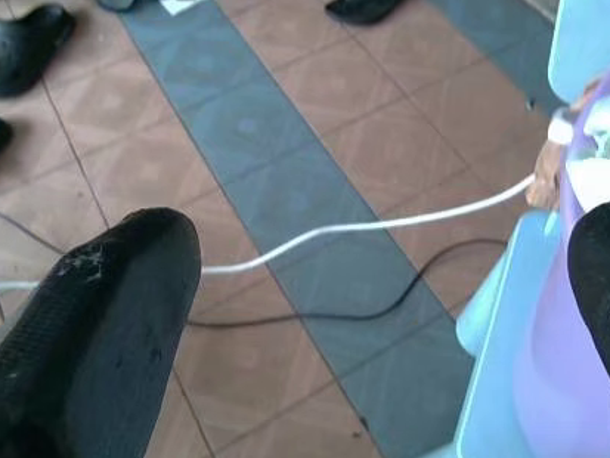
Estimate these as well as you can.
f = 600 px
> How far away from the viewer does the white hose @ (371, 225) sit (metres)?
0.954
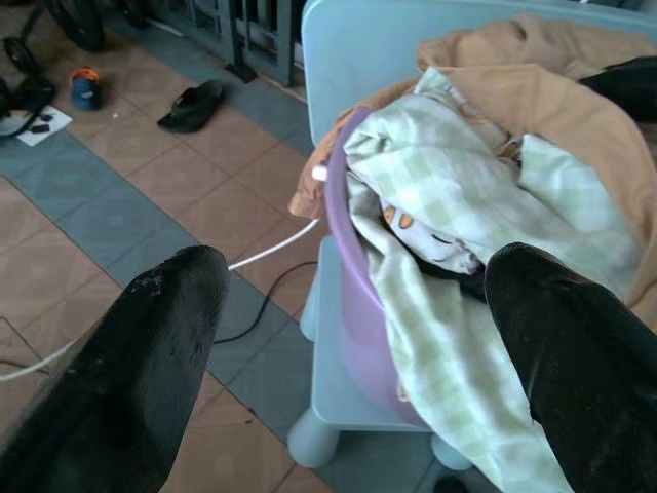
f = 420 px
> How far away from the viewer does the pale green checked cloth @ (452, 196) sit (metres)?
0.239
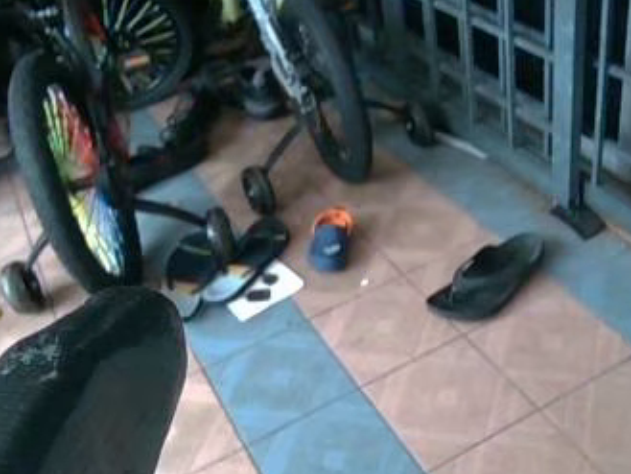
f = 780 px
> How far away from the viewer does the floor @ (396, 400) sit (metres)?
1.093
